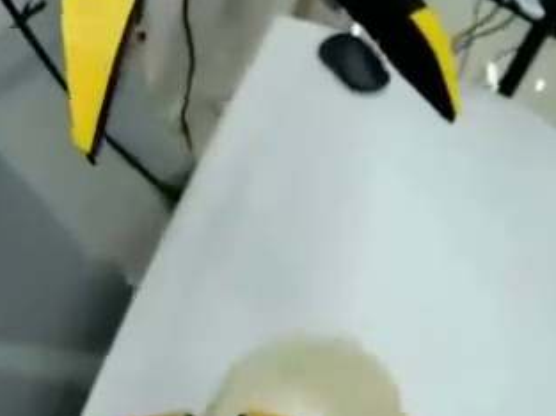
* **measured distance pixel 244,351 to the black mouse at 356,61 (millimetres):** 320
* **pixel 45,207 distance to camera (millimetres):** 208
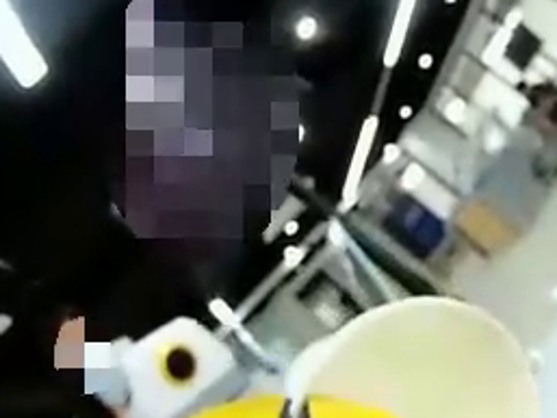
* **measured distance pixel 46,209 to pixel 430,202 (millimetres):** 4551
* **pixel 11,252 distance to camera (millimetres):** 2750
